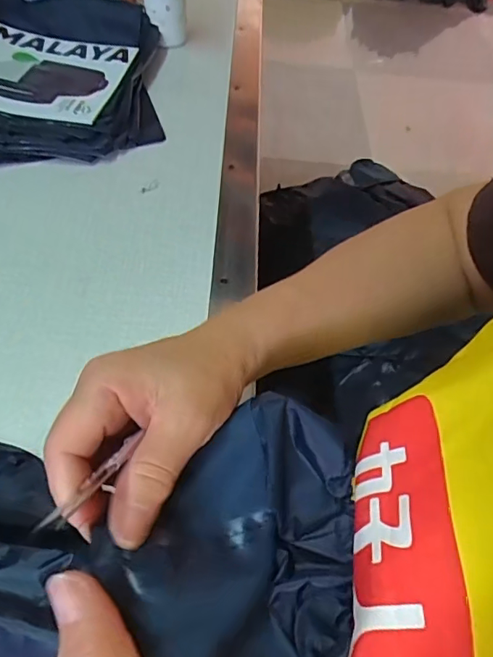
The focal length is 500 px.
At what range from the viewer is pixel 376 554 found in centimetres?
19.1

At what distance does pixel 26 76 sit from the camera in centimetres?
70.0

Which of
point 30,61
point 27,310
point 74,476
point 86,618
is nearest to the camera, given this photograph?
point 86,618

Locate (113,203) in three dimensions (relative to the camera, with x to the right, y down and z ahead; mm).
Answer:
(-162, -152, 601)

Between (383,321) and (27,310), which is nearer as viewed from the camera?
(383,321)

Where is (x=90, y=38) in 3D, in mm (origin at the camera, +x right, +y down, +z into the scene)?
(-249, -463, 770)

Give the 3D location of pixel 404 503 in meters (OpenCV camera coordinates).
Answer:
(0.060, 0.066, 0.194)

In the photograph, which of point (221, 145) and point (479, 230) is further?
point (221, 145)

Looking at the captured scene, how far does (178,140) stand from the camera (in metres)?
0.666

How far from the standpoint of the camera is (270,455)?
240 mm

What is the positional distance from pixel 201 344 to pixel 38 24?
78.8cm

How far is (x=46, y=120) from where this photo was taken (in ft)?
2.116

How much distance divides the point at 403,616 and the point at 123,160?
598 millimetres

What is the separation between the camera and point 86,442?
211 mm

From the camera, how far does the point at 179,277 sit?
53.6 centimetres

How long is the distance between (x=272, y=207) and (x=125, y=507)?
2.671 ft

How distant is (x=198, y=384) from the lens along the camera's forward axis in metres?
0.226

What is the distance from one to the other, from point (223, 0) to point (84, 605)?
42.42 inches

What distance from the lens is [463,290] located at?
1.092ft

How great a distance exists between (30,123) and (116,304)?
1.033 ft

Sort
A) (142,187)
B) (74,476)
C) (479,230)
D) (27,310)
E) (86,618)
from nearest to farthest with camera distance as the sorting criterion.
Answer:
(86,618) < (74,476) < (479,230) < (27,310) < (142,187)

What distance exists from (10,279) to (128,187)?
182 mm

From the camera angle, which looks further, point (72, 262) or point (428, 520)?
point (72, 262)
